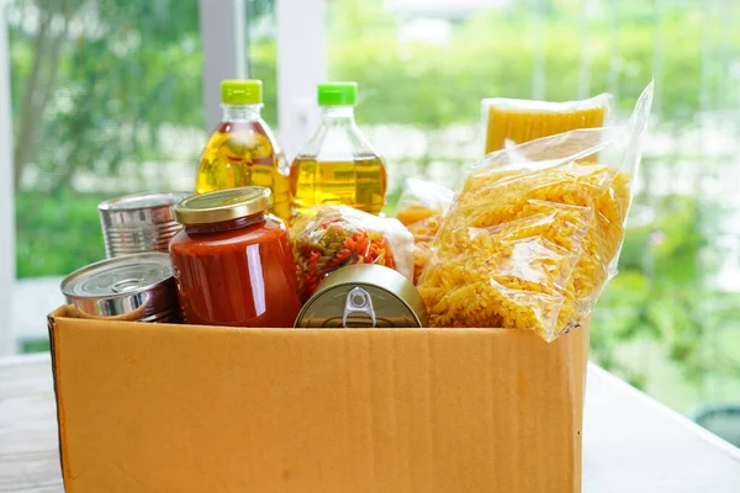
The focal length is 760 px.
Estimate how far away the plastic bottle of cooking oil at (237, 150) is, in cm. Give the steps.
Edges: (224, 80), (287, 222)
Actual span ~ 16.2 cm
Span in pixels = sqrt((287 - 224)**2 + (222 - 80)**2) = 155 px
Depth = focal length * actual span / span in pixels = 760 * 16.2 / 155 = 79.4 cm
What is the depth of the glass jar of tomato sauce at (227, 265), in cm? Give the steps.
Edges: (242, 186), (242, 327)
Actual span ~ 11.0 cm
Span in pixels = 327 - 186 = 141 px
Depth = focal length * actual span / span in pixels = 760 * 11.0 / 141 = 59.3 cm
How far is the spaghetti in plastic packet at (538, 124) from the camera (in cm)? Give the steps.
Edges: (484, 120), (608, 115)
Actual span ~ 13.0 cm
Span in pixels = sqrt((608 - 484)**2 + (120 - 115)**2) = 124 px
Depth = focal length * actual span / span in pixels = 760 * 13.0 / 124 = 79.7 cm
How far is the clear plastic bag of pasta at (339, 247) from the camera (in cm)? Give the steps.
Edges: (292, 251), (414, 251)
Actual span ~ 11.0 cm
Span in pixels = 414 - 292 = 122 px
Depth = focal length * actual span / span in pixels = 760 * 11.0 / 122 = 68.5 cm
